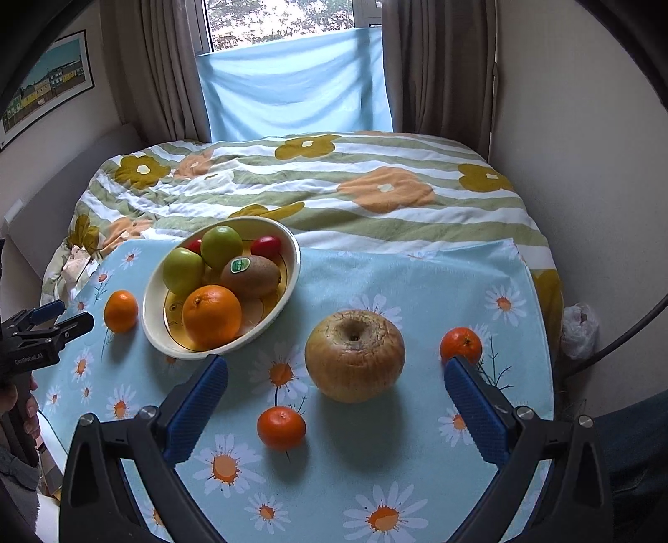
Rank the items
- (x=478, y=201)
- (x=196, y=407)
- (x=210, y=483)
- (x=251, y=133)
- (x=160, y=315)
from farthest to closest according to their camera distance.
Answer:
(x=251, y=133) → (x=478, y=201) → (x=160, y=315) → (x=210, y=483) → (x=196, y=407)

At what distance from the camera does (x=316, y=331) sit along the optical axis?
0.180m

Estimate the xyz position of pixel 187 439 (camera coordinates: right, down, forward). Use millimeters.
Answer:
(-50, 52, 65)

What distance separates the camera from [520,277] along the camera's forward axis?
24.6 cm

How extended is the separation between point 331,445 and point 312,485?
38mm

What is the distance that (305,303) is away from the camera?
0.262 meters

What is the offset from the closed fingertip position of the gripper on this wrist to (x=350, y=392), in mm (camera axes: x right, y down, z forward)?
(9, 34, 30)

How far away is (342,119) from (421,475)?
154.7cm

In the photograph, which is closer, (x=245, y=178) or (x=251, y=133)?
(x=245, y=178)

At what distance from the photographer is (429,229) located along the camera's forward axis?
584 millimetres

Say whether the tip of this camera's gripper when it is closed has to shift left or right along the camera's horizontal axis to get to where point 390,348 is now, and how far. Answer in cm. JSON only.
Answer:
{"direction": "right", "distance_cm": 3.6}

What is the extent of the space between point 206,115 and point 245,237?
1.486 metres

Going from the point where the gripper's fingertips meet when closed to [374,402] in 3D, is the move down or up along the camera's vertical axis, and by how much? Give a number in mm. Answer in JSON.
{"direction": "down", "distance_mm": 59}

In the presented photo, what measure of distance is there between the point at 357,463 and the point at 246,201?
0.776 m

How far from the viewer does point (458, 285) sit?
26.0 centimetres

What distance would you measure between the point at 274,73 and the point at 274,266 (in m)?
1.427

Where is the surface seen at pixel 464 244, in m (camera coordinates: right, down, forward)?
(0.296, -0.092, 0.527)

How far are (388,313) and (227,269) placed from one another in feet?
0.548

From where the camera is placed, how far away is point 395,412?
0.185m

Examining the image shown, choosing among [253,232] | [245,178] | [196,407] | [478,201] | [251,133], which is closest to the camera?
[196,407]

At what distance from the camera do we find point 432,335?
226mm

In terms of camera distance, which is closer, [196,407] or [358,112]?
[196,407]

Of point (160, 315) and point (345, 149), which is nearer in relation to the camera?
point (160, 315)

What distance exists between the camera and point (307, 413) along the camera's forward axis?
0.627ft

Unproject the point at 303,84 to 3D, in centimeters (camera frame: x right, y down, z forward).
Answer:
(-17.4, -111.5, 109.3)

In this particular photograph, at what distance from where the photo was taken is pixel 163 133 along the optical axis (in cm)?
111.5

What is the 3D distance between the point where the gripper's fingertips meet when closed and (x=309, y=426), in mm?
97
